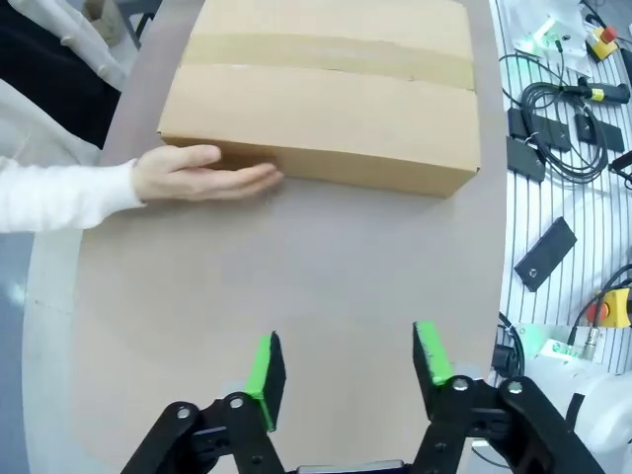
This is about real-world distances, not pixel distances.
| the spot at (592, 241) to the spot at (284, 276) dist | 61.6cm |
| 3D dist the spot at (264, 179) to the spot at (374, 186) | 13.9cm |
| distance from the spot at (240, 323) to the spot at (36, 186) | 31.0cm |
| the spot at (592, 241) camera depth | 57.2cm |
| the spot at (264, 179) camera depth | 40.0cm |
